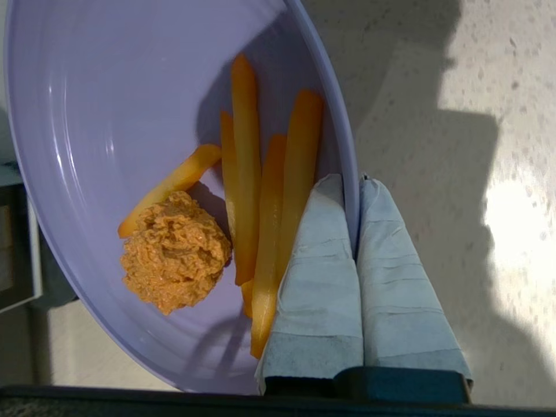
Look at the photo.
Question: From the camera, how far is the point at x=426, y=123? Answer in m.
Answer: About 0.203 m

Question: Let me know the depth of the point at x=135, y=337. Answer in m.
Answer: About 0.210 m

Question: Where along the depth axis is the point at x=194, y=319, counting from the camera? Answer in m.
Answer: About 0.207 m

